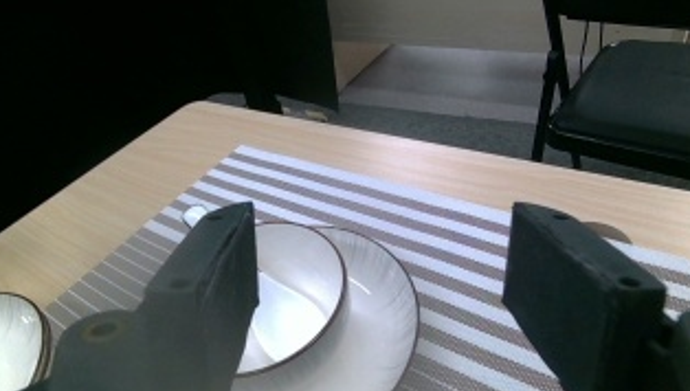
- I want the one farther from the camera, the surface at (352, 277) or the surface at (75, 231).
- the surface at (75, 231)
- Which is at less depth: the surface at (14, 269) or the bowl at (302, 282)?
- the bowl at (302, 282)
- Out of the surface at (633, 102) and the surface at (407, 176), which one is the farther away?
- the surface at (633, 102)
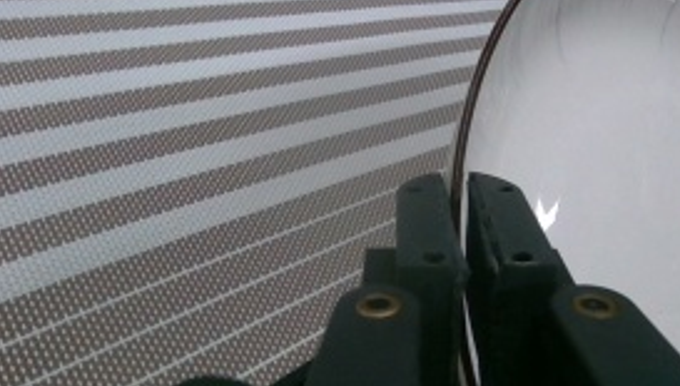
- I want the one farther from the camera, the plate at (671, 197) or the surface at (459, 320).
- the plate at (671, 197)
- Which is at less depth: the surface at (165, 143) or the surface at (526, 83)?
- the surface at (526, 83)
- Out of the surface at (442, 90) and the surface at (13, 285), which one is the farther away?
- the surface at (442, 90)
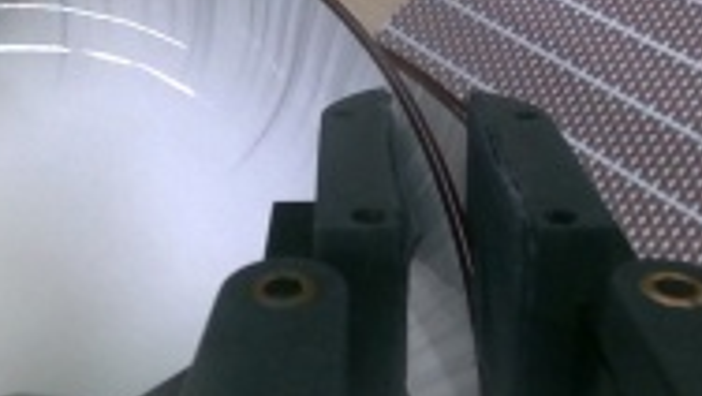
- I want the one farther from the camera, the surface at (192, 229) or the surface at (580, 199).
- the surface at (192, 229)
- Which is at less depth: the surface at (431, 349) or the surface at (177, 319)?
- the surface at (431, 349)
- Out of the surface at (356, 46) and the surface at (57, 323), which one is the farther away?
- the surface at (57, 323)
